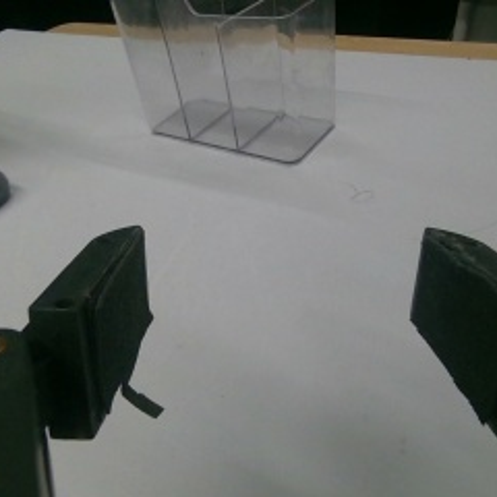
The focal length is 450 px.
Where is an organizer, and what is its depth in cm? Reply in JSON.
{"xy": [232, 59], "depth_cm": 24.8}
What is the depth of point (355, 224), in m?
0.230
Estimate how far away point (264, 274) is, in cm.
21.4
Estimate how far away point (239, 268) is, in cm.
22.0
